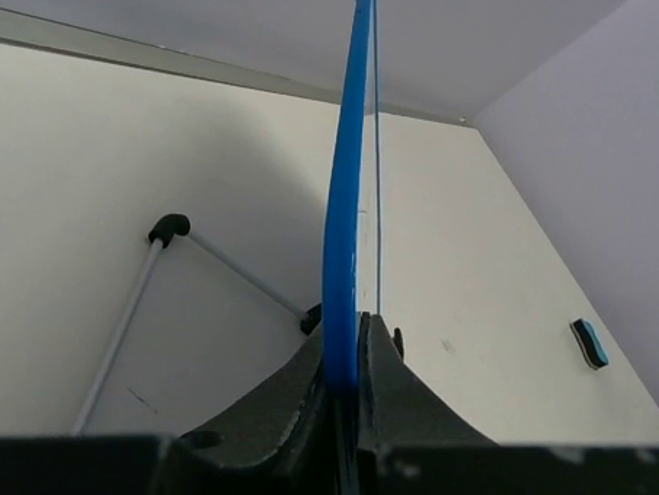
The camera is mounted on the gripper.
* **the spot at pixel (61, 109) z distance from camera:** 0.300 m.
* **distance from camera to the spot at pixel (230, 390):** 0.280 m.
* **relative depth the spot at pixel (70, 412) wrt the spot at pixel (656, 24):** -0.702 m.
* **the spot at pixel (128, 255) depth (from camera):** 0.280 m.
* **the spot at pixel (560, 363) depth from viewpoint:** 0.678 m.
